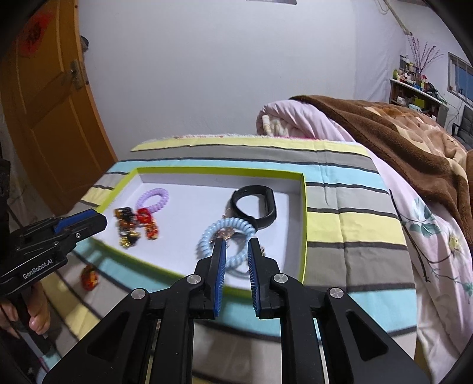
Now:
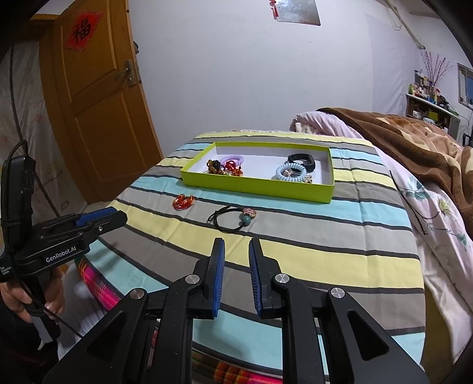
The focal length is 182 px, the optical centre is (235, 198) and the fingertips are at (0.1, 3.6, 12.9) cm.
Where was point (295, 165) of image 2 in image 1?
[238, 223]
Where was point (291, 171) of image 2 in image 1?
[230, 234]
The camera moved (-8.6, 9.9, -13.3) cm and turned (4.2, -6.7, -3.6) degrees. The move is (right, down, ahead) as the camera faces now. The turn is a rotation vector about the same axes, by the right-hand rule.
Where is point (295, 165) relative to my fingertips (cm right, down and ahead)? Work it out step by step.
Match in image 1: (238, 223)
Lens distortion: small
With the camera's turn undone = (238, 223) rotated by (-4.2, 6.7, 3.6) degrees = (258, 238)
Shift in y = 238 - 165 = 73 px
Pixels from centre = 238 - 198 = 40 px
Depth = (focal length * move down - pixels from centre * move ahead) / shift = (182 * 9.9 - 40 * (-13.3)) / 73 = (1801.8 - (-532)) / 73 = 2333.8 / 73 = 32.0 cm
Right of the camera ~ 11.2 cm
Down from the camera ~ -6.1 cm
From the fingertips = (right, down, depth) - fingertips = (11.2, -6.1, 32.0) - (0.1, 3.6, 12.9) = (11.1, -9.7, 19.1) cm
Would the fingertips close on that exact spot? no
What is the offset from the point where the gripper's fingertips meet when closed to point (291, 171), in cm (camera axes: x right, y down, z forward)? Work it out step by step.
Match in image 1: (230, 234)
Lens distortion: small
With the camera's turn undone = (230, 234) rotated by (-4.2, 6.7, 3.6) degrees = (249, 249)
Shift in y = 249 - 171 = 78 px
Pixels from centre = 249 - 198 = 51 px
Depth = (focal length * move down - pixels from centre * move ahead) / shift = (182 * 9.9 - 51 * (-13.3)) / 78 = (1801.8 - (-678.3)) / 78 = 2480.1 / 78 = 31.8 cm
Right of the camera ~ 10.3 cm
Down from the camera ~ -4.8 cm
From the fingertips = (right, down, depth) - fingertips = (10.3, -4.8, 31.8) - (0.1, 3.6, 12.9) = (10.2, -8.4, 18.9) cm
Would the fingertips close on that exact spot? no
